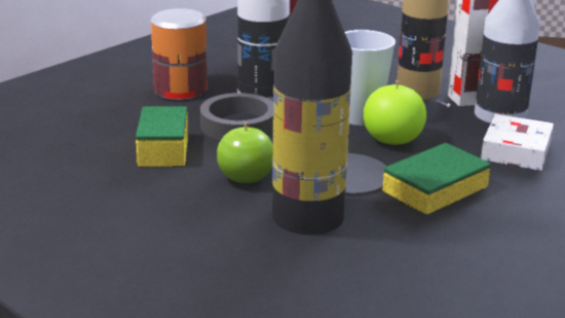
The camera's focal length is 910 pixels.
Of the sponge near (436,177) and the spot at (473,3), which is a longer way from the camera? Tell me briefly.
the spot at (473,3)
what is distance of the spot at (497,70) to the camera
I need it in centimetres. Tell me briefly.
Around 115.4 centimeters.
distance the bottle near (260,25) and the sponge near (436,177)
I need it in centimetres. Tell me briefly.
They're about 32.4 centimeters apart.
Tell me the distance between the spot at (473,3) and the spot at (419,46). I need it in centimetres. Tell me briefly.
Looks like 9.3 centimeters.
